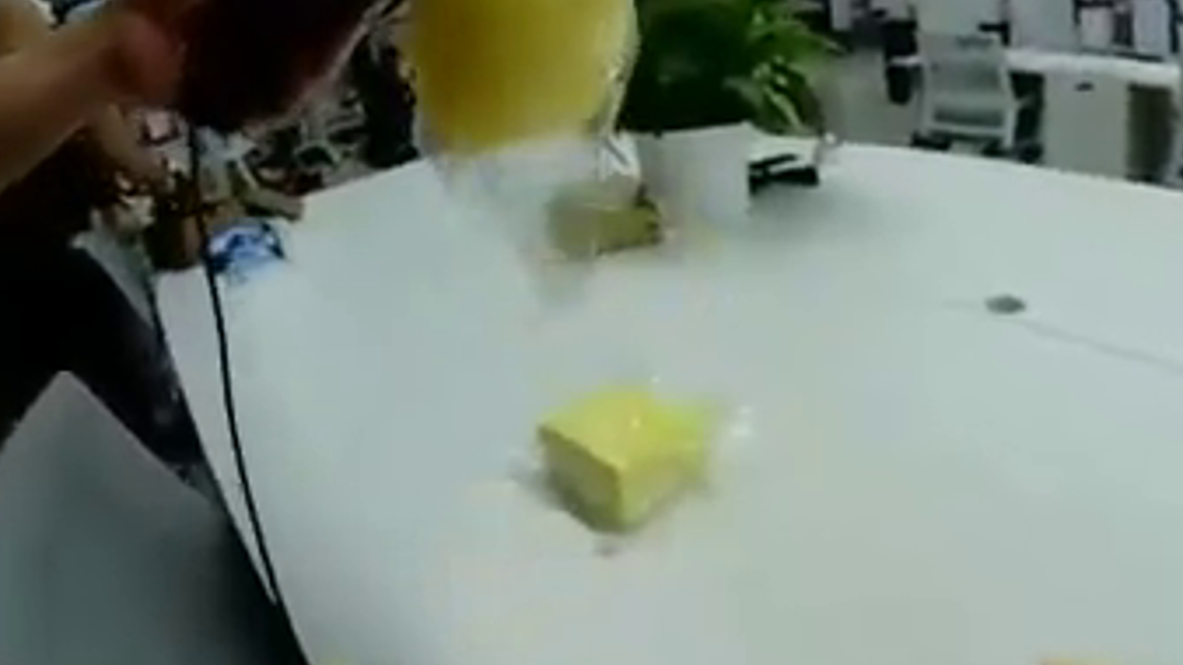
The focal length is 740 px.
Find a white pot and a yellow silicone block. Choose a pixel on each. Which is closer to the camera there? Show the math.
White pot: at (694, 169), depth: about 87.0 cm
Yellow silicone block: at (624, 449), depth: about 41.0 cm
Compare the depths: 41.0 < 87.0
Closer to the camera: yellow silicone block
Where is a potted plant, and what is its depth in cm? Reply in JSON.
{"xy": [726, 57], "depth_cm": 81.6}
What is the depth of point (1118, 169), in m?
2.650
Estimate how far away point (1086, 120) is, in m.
2.664
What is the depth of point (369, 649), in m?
0.332
